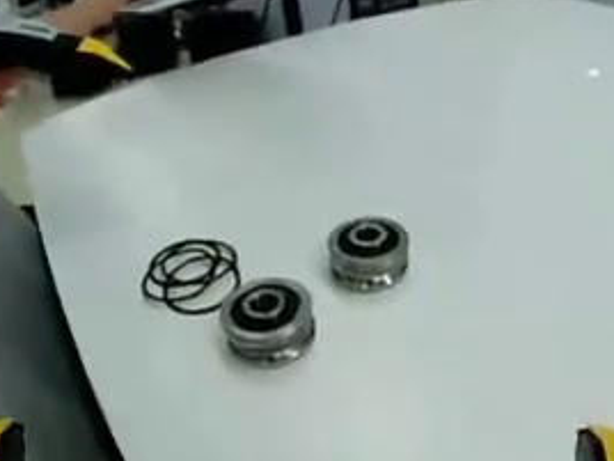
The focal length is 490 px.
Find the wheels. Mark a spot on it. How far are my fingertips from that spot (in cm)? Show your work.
Where the fingertips would meet: at (315, 412), depth ≈ 12.5 cm
Wheels: at (269, 317), depth ≈ 20.1 cm
Ahead = object depth − fingertip depth = 20.1 − 12.5 = 7.6 cm
Right of the fingertips ≈ -1.8 cm
Down from the fingertips ≈ -0.8 cm
Distance = √(ahead² + right² + down²) = √(7.6² + (-1.8)² + (-0.8)²) = 7.9 cm
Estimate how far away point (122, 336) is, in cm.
22.5
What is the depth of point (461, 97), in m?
0.432
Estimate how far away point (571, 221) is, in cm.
25.2
